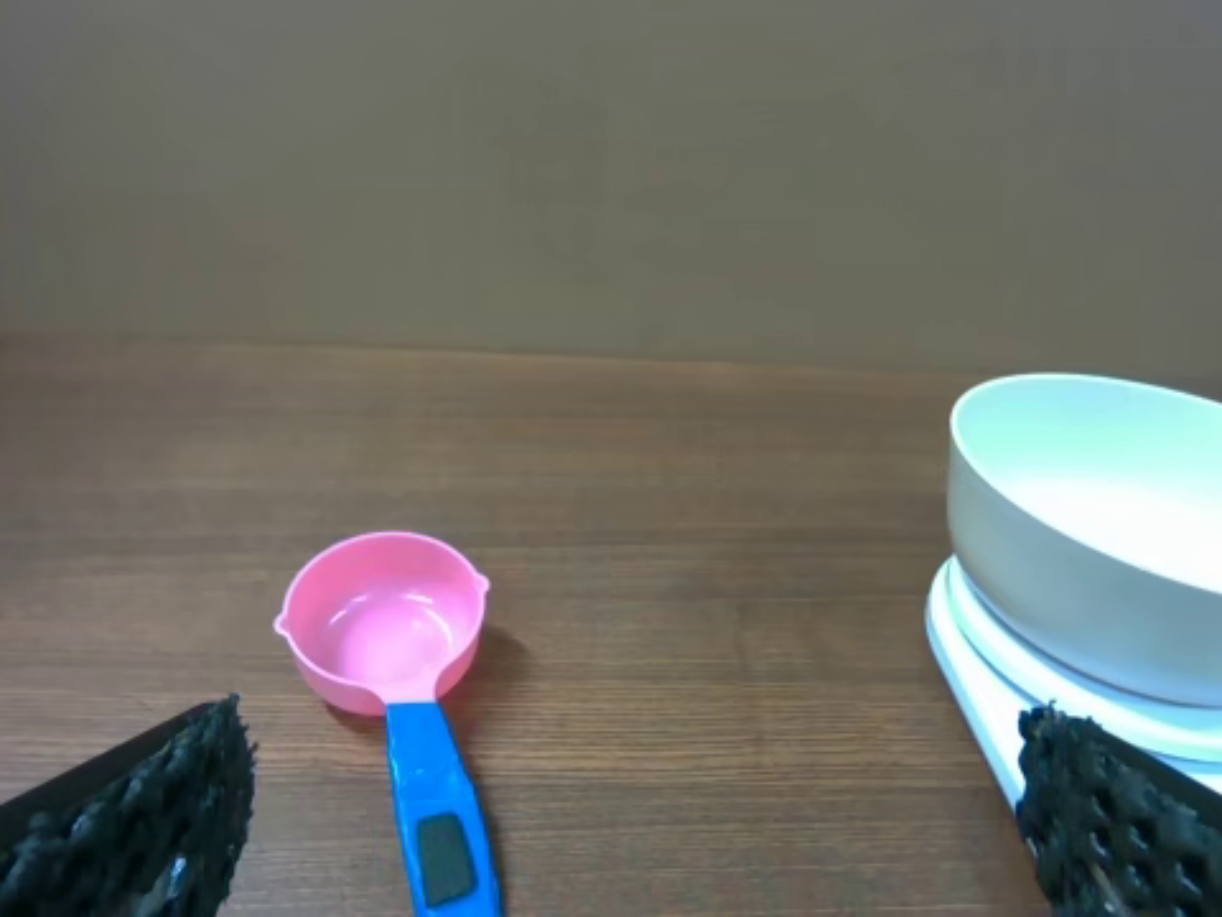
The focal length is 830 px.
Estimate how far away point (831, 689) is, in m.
0.343
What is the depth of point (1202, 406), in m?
0.368
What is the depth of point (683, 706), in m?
0.329
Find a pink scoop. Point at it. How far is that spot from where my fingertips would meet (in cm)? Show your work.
Where the fingertips would meet: at (644, 752), depth: about 9.5 cm
Pink scoop: at (378, 622), depth: about 34.3 cm
Forward = object depth - fingertip depth = 34.3 - 9.5 = 24.8 cm
Right of the fingertips: about -11.3 cm
Down from the fingertips: about 3.4 cm
Straight-line distance = sqrt(forward^2 + right^2 + down^2) = sqrt(24.8^2 + (-11.3)^2 + 3.4^2) = 27.5 cm
